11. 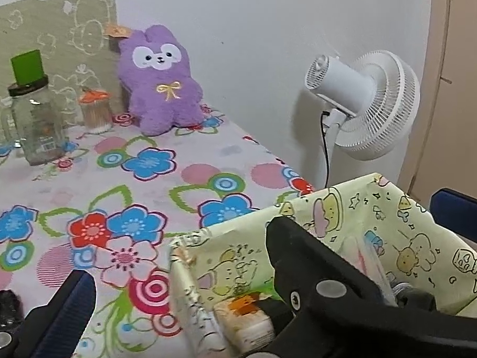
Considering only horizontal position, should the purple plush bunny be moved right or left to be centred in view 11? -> Right.
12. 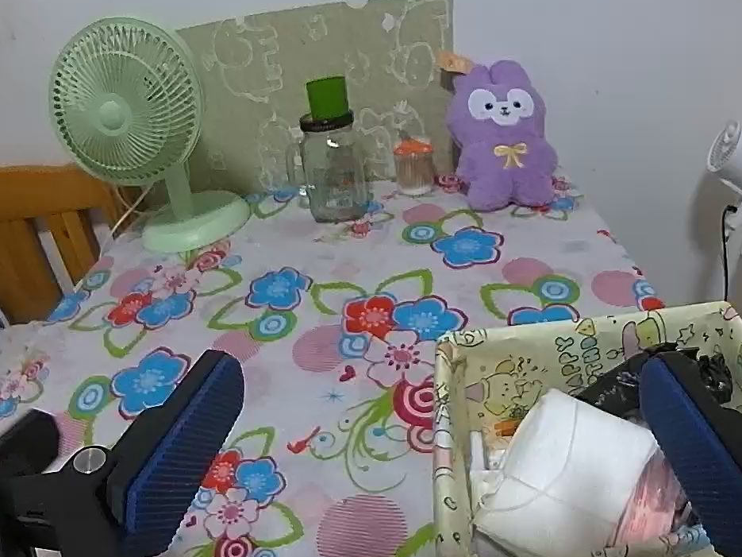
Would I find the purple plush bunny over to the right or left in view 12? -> Right.
